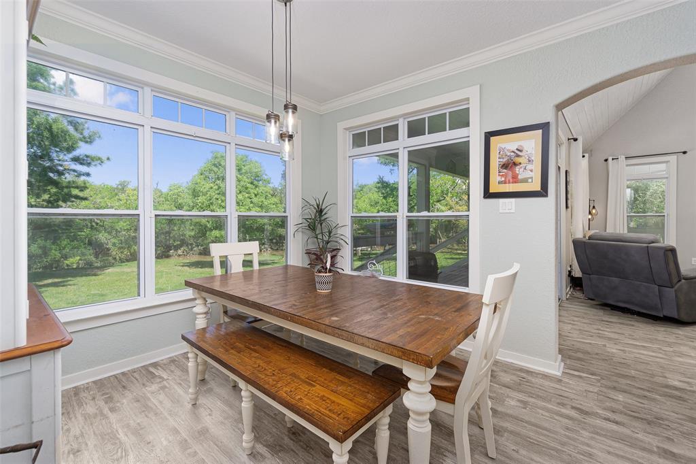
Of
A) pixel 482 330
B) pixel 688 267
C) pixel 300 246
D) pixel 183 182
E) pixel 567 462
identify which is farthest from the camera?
pixel 688 267

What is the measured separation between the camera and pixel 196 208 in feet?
9.91

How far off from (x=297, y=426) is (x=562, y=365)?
2.31 metres

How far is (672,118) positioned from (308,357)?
801cm

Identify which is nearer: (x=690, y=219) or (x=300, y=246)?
(x=300, y=246)

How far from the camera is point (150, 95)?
2.67 metres

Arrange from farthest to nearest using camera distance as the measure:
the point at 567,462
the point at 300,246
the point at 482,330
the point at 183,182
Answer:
1. the point at 300,246
2. the point at 183,182
3. the point at 567,462
4. the point at 482,330

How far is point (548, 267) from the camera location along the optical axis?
2.49 metres

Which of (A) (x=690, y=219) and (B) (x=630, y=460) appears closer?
(B) (x=630, y=460)

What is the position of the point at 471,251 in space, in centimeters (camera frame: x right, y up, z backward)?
(125, -20, -292)

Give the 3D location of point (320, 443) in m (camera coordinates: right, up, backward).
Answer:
(-0.16, -1.20, -1.63)

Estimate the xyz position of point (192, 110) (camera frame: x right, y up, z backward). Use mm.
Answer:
(-1623, 1262, -2990)

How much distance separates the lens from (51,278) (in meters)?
2.23

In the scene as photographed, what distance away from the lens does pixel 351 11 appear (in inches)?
87.9

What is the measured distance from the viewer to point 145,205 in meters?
2.64

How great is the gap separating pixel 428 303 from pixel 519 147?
6.21 ft

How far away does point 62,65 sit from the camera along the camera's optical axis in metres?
2.24

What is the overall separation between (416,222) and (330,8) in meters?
2.25

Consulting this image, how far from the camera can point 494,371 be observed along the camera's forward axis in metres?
2.48

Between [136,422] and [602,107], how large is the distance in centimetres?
697

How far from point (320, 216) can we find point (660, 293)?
4334 millimetres

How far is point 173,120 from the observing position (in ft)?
9.33

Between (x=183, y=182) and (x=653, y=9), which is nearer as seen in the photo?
(x=653, y=9)
